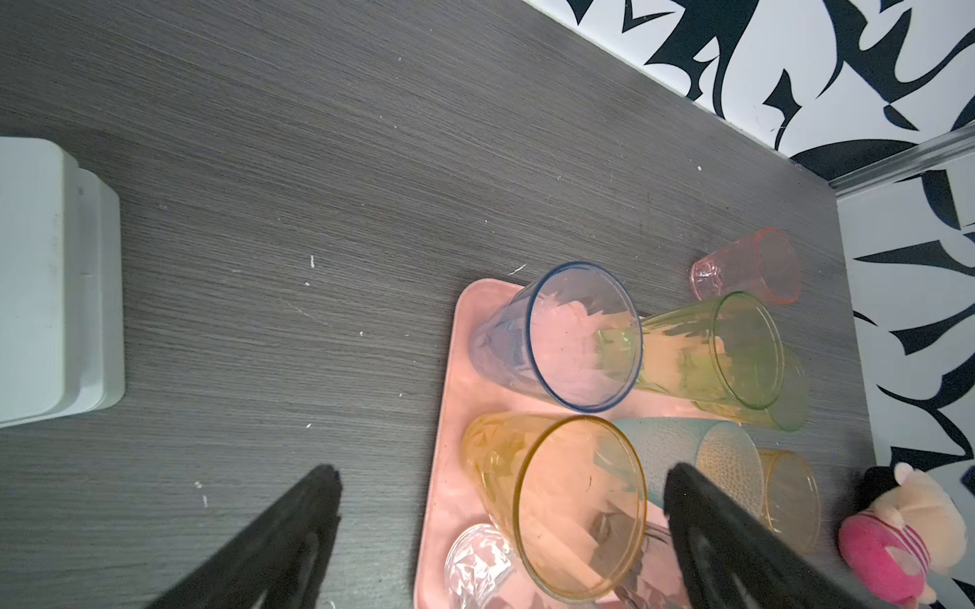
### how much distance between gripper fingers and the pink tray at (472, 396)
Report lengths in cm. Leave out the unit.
21.9

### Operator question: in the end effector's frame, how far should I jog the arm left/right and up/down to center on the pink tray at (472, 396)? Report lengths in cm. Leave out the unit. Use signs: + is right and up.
(-2.2, -13.0)

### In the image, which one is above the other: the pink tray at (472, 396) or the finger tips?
the pink tray at (472, 396)

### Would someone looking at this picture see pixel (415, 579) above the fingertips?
no

